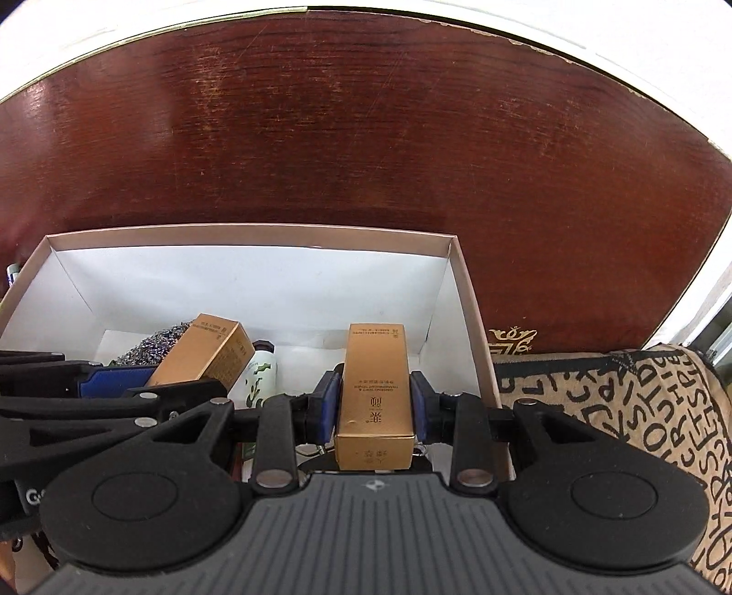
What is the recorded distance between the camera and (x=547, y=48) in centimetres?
12.4

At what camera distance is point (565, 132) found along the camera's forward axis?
0.504ft

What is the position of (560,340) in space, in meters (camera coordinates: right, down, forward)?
(0.170, 0.040, 0.283)

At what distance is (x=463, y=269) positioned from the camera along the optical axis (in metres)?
0.171

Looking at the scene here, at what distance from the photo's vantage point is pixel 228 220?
18.8 cm

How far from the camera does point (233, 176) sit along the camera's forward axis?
6.66 inches

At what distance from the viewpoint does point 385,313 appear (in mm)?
233

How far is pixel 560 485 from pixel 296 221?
18.2 cm

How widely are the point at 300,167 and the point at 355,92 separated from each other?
49 millimetres

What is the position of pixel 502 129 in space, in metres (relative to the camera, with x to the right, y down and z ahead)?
(0.066, -0.088, 0.155)

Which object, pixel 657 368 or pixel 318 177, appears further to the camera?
pixel 657 368

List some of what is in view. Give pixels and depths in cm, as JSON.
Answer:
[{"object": "lettered cloth bag", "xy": [641, 412], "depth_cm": 23.9}]

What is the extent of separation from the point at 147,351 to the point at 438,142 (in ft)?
0.778

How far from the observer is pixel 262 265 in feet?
0.663

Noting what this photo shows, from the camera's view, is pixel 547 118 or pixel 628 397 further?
pixel 628 397

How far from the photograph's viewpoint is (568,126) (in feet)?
0.494

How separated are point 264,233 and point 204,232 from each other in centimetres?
3.8

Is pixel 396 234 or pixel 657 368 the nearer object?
pixel 396 234
